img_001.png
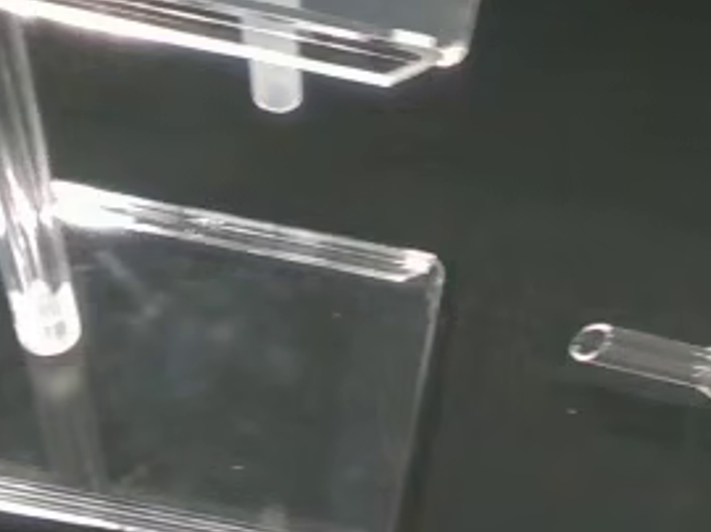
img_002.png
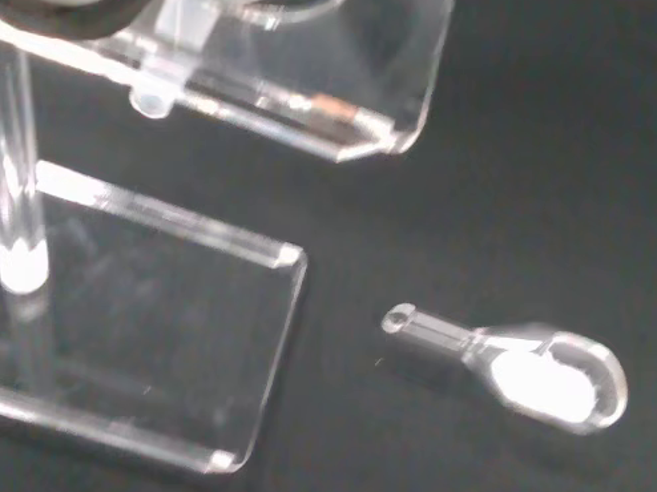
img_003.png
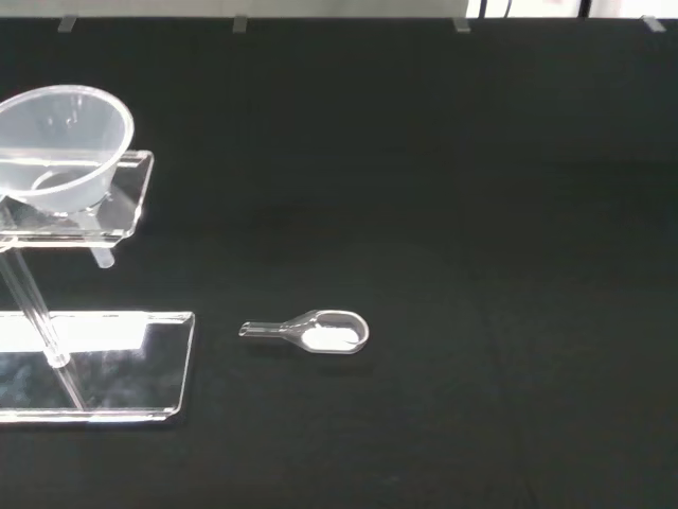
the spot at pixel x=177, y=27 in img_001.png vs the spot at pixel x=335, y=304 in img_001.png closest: The spot at pixel x=177, y=27 in img_001.png.
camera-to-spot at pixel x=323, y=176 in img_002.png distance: 14.7 inches.
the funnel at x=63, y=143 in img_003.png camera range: 15.1 inches.
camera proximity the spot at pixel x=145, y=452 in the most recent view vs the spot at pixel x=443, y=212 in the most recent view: The spot at pixel x=145, y=452 in the most recent view.
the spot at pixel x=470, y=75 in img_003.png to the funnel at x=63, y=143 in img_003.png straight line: 23.1 inches.
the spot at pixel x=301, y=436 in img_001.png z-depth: 16.7 inches.
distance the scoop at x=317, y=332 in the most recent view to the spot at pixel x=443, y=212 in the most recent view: 8.0 inches.
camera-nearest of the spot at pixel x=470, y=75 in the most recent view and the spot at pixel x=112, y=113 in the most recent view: The spot at pixel x=112, y=113 in the most recent view.
